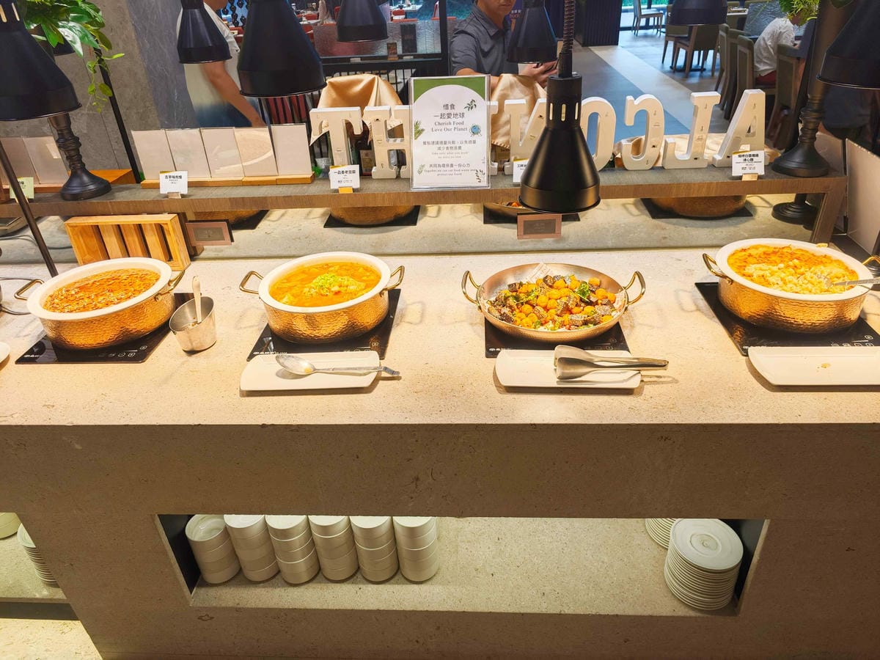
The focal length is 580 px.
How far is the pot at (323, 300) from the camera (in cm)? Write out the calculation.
Edges: (244, 292), (404, 266)
True span across the line of sight: about 39.1 cm
Span in pixels = sqrt((404 - 244)^2 + (292 - 266)^2) = 162 px
Depth = focal length * true span / span in pixels = 580 * 39.1 / 162 = 140.0 cm
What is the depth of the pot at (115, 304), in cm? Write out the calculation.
Edges: (26, 303), (184, 274)
True span across the line of sight: about 39.0 cm
Span in pixels = sqrt((184 - 26)^2 + (303 - 274)^2) = 161 px
Depth = focal length * true span / span in pixels = 580 * 39.0 / 161 = 140.5 cm
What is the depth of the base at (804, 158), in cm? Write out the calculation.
Edges: (770, 167), (829, 163)
True span across the line of sight: about 16.4 cm
Span in pixels = sqrt((829 - 770)^2 + (167 - 163)^2) = 59 px
Depth = focal length * true span / span in pixels = 580 * 16.4 / 59 = 161.2 cm
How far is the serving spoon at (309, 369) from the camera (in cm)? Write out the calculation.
Edges: (276, 361), (399, 376)
True span across the line of sight: about 25.2 cm
Span in pixels = sqrt((399 - 276)^2 + (376 - 361)^2) = 124 px
Depth = focal length * true span / span in pixels = 580 * 25.2 / 124 = 117.9 cm
